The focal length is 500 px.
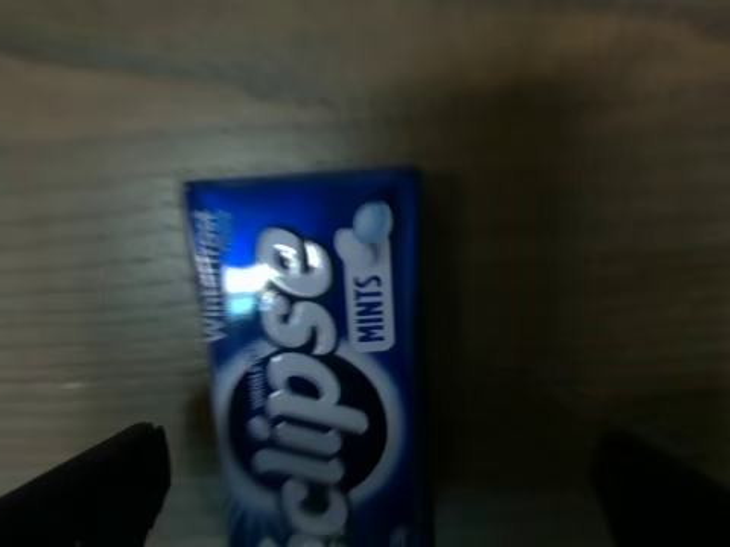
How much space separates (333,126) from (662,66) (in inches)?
2.50

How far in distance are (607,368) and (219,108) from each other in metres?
0.09

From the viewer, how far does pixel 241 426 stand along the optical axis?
81 millimetres

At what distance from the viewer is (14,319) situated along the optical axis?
10.8 centimetres

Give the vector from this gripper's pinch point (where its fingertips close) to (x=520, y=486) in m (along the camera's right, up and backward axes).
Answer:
(0.028, -0.014, -0.004)

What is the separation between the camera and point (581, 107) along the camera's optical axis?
9.4 cm

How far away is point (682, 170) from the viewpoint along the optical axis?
0.09m

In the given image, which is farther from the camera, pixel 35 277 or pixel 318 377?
pixel 35 277

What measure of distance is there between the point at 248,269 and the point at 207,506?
0.06m

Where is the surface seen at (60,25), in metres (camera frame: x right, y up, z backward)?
(-0.060, 0.049, -0.100)

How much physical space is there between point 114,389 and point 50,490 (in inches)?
1.48

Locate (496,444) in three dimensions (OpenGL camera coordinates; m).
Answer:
(0.028, -0.036, -0.103)

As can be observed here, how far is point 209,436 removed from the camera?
0.354ft

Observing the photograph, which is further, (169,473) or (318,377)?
(169,473)

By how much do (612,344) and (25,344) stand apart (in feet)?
0.40

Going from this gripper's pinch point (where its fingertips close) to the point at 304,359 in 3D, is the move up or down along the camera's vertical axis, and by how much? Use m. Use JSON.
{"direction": "up", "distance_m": 0.018}

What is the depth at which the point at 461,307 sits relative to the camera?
0.10m

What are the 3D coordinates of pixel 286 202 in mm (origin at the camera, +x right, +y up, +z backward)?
(-12, 11, -75)

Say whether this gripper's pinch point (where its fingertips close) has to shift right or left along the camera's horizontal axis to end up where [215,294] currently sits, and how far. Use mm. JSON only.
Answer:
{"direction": "left", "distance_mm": 28}

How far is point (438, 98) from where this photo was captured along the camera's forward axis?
0.313 ft

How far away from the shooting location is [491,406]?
0.334ft

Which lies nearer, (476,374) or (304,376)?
(304,376)

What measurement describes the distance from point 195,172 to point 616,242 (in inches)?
3.34

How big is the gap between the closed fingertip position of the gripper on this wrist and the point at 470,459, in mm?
20

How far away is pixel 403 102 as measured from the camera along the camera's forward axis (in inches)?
3.79
